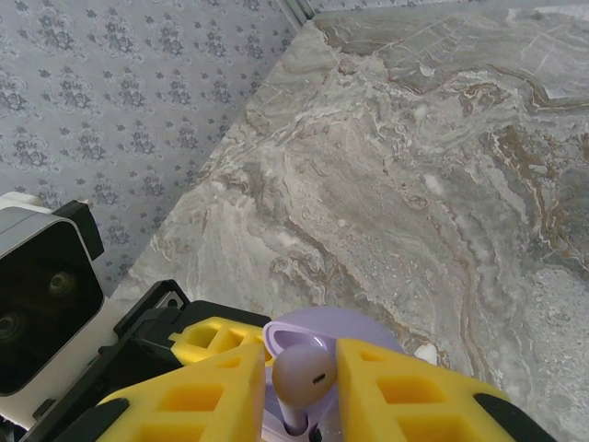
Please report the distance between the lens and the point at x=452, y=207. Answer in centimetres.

In this image, the depth of the point at x=452, y=207 is roughly 37.0 centimetres.

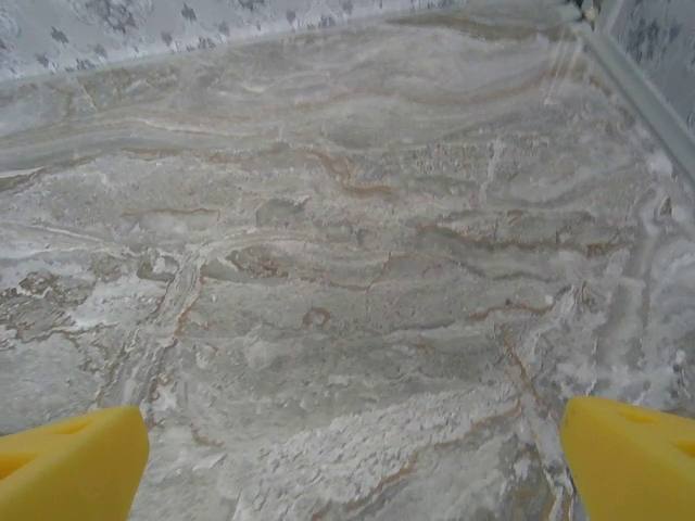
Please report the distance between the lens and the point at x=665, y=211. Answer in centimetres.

In this image, the depth of the point at x=665, y=211 is roughly 24.7 centimetres.

